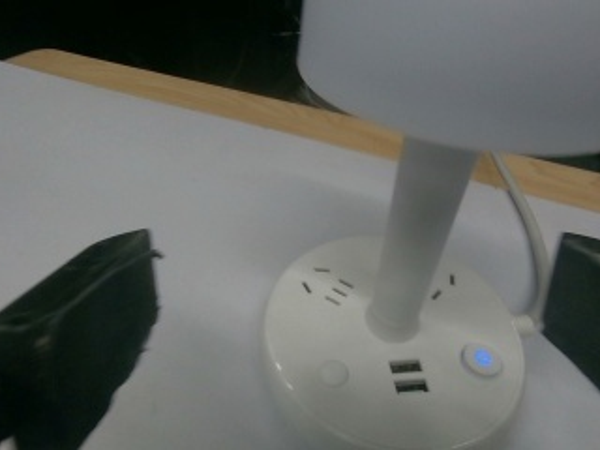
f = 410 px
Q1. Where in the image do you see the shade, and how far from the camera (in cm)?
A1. (501, 64), 7.6 centimetres

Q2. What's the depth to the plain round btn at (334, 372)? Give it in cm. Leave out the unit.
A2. 16.6

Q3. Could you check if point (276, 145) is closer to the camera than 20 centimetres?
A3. no

